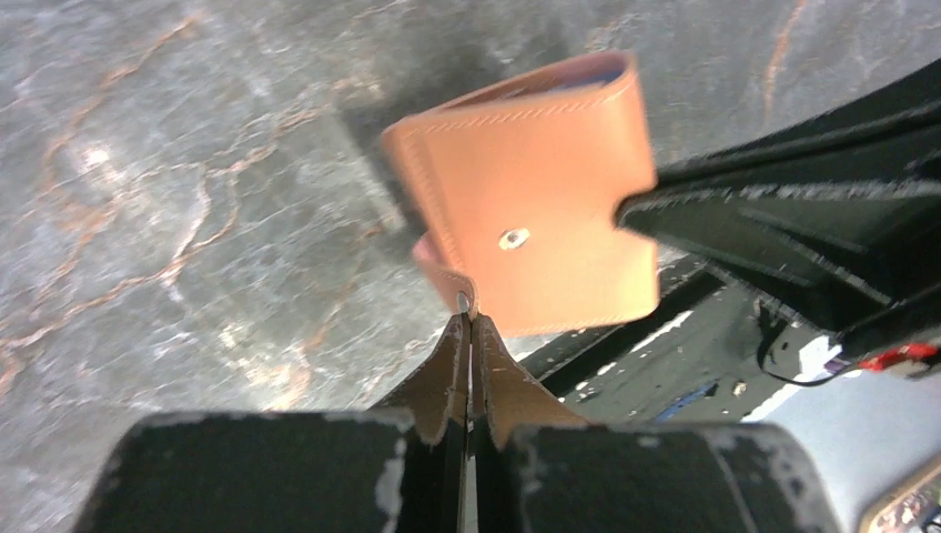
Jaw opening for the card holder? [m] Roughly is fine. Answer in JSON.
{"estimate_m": 0.08}

